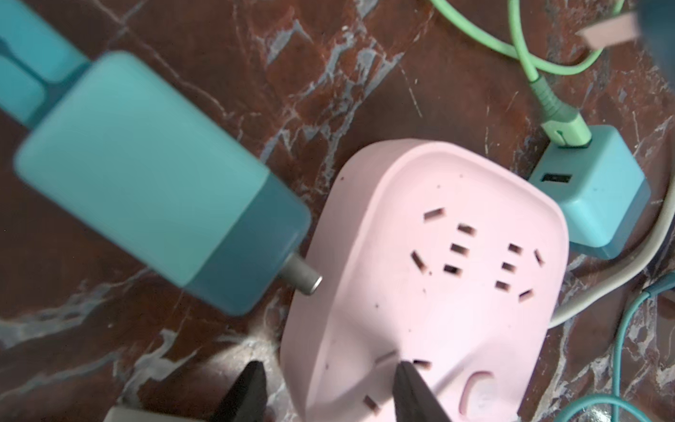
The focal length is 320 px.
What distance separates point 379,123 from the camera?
0.381 feet

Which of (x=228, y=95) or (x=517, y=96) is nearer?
(x=228, y=95)

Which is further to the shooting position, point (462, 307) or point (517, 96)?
point (517, 96)

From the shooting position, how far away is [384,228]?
89 millimetres

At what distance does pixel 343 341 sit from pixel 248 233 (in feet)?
0.144

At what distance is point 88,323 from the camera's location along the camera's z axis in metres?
0.089

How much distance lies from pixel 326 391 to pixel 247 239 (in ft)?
0.170

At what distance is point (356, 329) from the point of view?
0.090m

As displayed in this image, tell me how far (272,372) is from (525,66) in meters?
0.146

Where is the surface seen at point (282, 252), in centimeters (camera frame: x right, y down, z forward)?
(-1.1, 0.8, 6.6)

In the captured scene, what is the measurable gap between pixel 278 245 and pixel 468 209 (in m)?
0.063

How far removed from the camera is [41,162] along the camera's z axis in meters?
0.050

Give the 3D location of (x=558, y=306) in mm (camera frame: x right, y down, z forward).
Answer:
(123, 50, 184)

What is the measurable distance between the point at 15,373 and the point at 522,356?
0.524 feet

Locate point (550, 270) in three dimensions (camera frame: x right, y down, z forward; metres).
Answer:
(0.079, 0.021, 0.122)

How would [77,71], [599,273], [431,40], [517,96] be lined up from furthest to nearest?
[599,273], [517,96], [431,40], [77,71]

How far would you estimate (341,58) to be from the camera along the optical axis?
0.106 meters

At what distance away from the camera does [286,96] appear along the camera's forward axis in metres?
0.100

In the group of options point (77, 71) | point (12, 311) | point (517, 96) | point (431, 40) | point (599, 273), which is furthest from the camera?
point (599, 273)

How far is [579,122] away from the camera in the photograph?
5.21 inches

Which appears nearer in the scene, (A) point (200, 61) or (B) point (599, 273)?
(A) point (200, 61)

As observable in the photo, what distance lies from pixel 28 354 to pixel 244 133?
7.9cm

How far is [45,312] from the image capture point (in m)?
0.084
